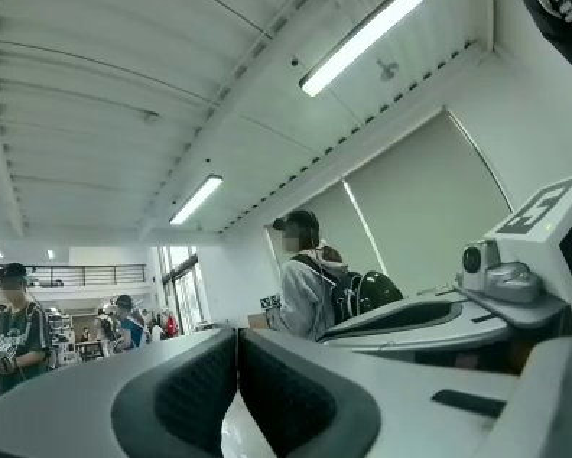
> Checking: how far is the surface at (205, 152) from my camera right now? Roughly is fine.
233 cm or so.
> Distance of the surface at (231, 198) from the lens? Roughly is fine.
I'd say 393 cm.
> what's the gap in depth from the surface at (298, 41) to the surface at (38, 202)
Roughly is fine.
Just about 31 cm.
> delta depth the surface at (257, 146) vs the surface at (249, 57)? Roughly is fine.
Depth difference is 122 cm.
> distance camera the surface at (332, 33)
Roughly is fine.
Its depth is about 167 cm.
